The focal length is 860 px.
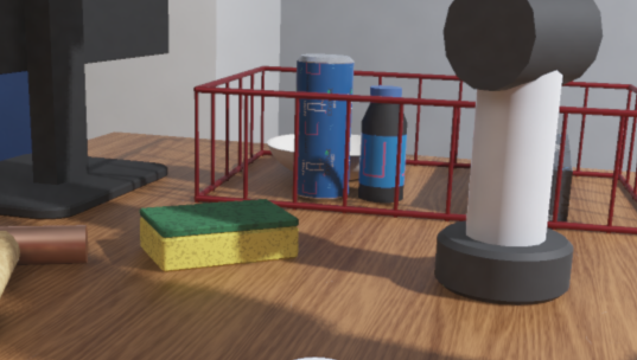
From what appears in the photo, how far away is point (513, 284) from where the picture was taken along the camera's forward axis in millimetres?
541

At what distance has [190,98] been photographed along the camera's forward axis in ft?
6.74

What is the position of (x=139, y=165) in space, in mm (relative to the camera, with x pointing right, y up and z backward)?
(-186, 15, -899)

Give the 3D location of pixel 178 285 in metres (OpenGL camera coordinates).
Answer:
(-0.092, -0.070, -0.564)

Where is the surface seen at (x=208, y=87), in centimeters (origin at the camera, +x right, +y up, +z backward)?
(-9.7, 8.2, -76.6)

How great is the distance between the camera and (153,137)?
112.5cm

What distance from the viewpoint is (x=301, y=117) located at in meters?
0.80

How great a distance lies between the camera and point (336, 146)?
2.607ft

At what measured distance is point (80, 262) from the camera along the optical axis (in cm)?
59.8

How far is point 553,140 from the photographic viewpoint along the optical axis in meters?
0.55

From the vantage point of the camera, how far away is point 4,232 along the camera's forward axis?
1.913 feet

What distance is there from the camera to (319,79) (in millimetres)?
779
